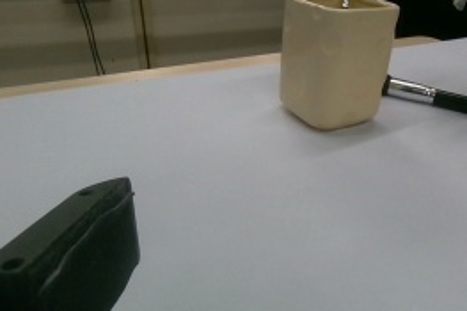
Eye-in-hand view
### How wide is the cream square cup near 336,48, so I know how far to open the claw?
Best guess: 97 millimeters.

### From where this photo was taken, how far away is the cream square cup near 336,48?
Estimated at 312 millimeters.

